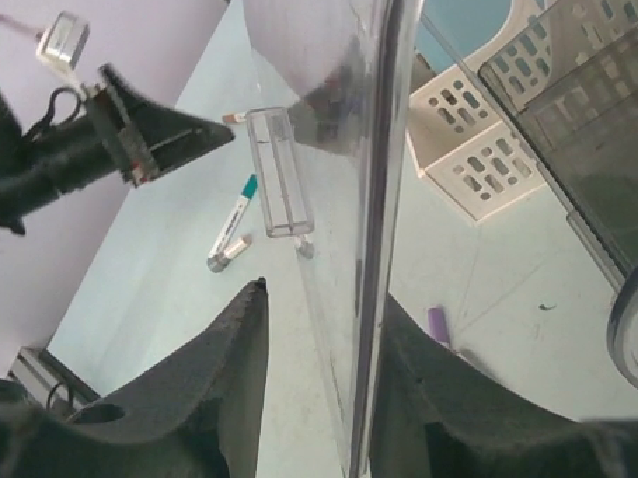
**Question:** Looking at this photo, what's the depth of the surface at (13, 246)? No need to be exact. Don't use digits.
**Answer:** ninety-six centimetres

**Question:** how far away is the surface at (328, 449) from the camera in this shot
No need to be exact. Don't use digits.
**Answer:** fifty-one centimetres

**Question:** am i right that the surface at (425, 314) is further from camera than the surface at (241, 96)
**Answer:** no

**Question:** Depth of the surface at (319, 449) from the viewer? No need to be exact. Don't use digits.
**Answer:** fifty-two centimetres

